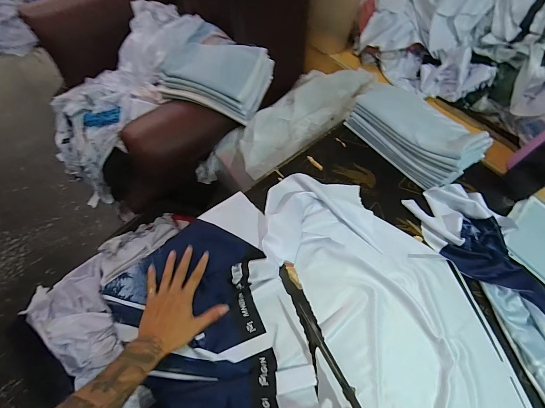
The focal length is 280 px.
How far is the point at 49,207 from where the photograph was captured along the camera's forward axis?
62.17 inches

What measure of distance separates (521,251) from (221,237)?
2.170 ft

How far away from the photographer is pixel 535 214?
25.59 inches

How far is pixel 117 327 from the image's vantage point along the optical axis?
0.886 m

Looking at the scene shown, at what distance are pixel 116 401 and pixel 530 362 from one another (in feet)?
2.264

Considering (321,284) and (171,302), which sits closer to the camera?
(171,302)

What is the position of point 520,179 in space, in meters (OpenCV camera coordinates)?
(0.596, -0.059, 0.670)

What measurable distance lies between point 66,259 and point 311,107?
1294 mm

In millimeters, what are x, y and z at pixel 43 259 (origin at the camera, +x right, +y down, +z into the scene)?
(-1027, 248, 1249)

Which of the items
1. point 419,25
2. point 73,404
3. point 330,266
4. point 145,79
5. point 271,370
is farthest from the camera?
point 145,79

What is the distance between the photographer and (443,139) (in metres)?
0.633

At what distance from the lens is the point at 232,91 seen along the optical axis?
0.786 m

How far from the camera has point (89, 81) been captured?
44.67 inches

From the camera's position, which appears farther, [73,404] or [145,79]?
[145,79]

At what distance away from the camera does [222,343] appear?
50.5 centimetres

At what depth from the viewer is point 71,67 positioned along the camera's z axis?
49.13 inches

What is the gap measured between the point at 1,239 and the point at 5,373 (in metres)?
0.603

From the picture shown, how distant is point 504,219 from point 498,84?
349mm

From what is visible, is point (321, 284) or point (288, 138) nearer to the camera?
point (321, 284)

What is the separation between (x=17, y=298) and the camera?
1.191 m

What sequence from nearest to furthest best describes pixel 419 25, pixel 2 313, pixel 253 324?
pixel 253 324 → pixel 419 25 → pixel 2 313

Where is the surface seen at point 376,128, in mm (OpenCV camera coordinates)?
(264, -193, 707)

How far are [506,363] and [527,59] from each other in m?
0.654
